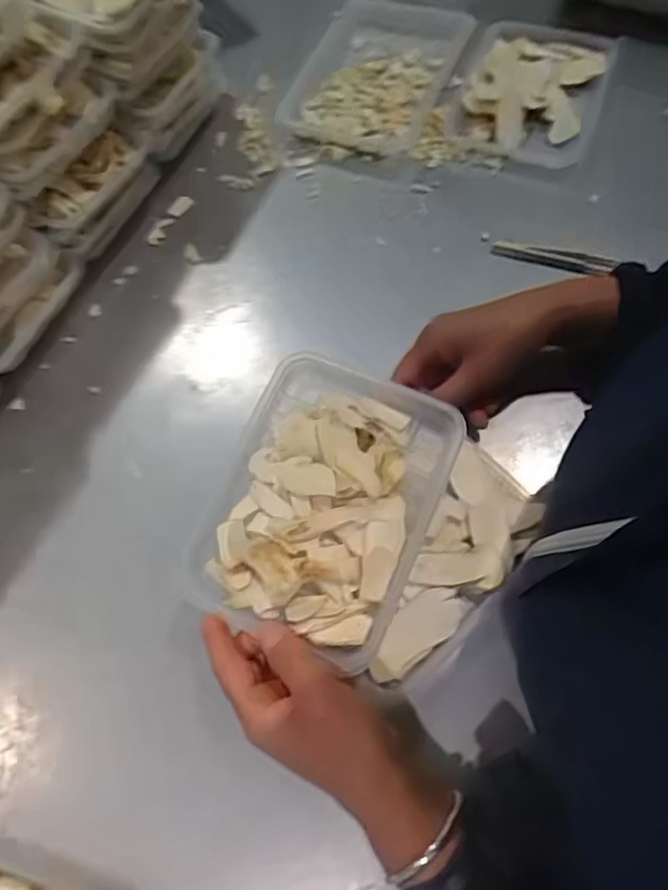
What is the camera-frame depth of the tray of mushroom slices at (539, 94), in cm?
62.4
